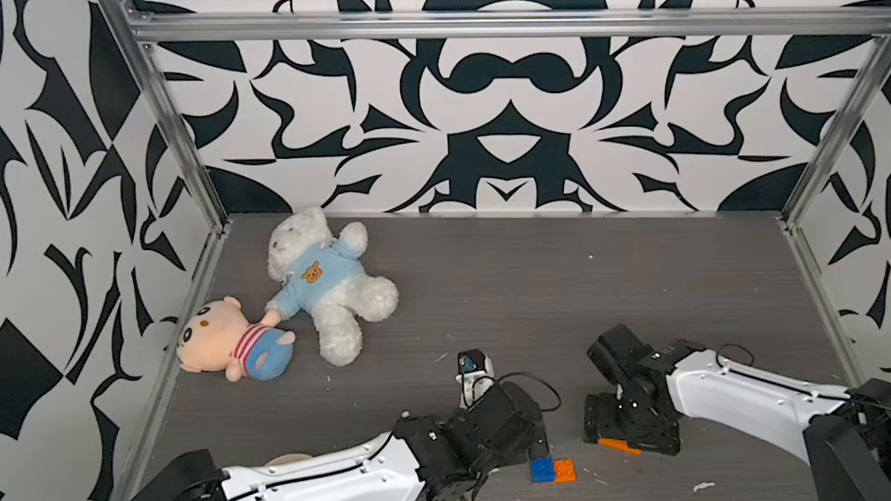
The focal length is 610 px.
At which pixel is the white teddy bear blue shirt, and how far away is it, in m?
(336, 292), 1.016 m
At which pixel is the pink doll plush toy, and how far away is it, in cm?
(263, 351), 93.7 cm
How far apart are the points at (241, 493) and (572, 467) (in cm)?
55.7
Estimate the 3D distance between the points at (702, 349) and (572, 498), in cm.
33.5
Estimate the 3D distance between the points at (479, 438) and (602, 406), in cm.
27.6
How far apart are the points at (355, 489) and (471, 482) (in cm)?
14.0
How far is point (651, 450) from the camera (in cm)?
82.7
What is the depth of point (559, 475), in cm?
88.9
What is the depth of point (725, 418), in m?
0.607
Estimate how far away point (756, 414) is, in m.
0.564
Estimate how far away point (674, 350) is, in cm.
68.9
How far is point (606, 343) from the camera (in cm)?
76.5
